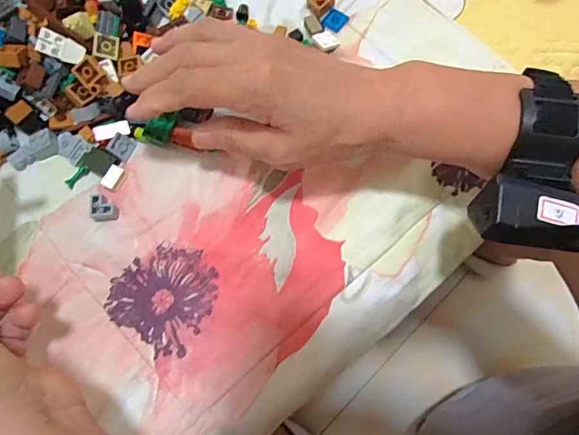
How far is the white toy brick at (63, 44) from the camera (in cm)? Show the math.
Endpoints: (37, 37), (84, 58)
True size ~ 3.5 cm
Size in pixels = sqrt((84 - 37)**2 + (58 - 37)**2) = 51 px
Focal length ~ 450 px
Depth = focal length * true size / size in pixels = 450 * 3.5 / 51 = 30.9 cm
